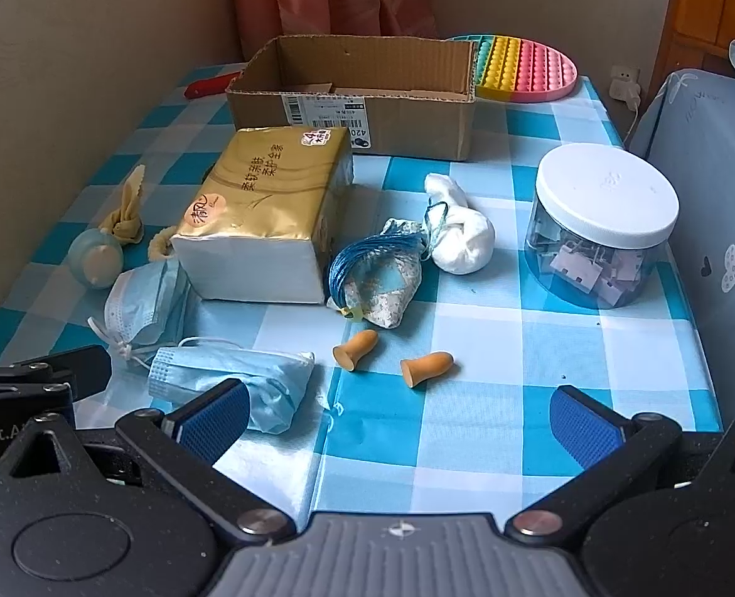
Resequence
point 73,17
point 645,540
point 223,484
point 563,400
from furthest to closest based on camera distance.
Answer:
point 73,17 → point 563,400 → point 223,484 → point 645,540

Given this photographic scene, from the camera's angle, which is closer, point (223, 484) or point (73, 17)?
point (223, 484)

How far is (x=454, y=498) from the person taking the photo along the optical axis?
0.218m

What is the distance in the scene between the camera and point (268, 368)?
0.803 ft

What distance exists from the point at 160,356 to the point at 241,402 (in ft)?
0.462

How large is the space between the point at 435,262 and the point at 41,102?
0.407m

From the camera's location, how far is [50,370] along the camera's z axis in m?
0.128

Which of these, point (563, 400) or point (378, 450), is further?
point (378, 450)

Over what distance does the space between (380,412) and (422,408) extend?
0.023m

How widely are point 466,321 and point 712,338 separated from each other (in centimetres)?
65.9

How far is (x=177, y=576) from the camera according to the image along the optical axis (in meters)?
0.046

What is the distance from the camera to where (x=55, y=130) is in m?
0.377

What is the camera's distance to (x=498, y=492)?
0.713 feet

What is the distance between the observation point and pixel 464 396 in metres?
0.256

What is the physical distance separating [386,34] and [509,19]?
47.4 centimetres

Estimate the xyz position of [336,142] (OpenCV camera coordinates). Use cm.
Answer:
(-2.4, -11.4, 32.8)

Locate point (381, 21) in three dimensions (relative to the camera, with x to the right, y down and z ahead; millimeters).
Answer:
(20, -529, 784)

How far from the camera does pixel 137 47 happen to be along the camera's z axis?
1.545ft

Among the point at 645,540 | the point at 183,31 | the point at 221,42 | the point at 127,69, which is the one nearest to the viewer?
the point at 645,540

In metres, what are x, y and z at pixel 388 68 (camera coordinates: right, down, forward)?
(0.020, -0.251, 0.468)

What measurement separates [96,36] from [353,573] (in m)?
0.562

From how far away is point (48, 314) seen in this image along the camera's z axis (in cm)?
32.1

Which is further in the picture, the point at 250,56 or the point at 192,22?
the point at 250,56
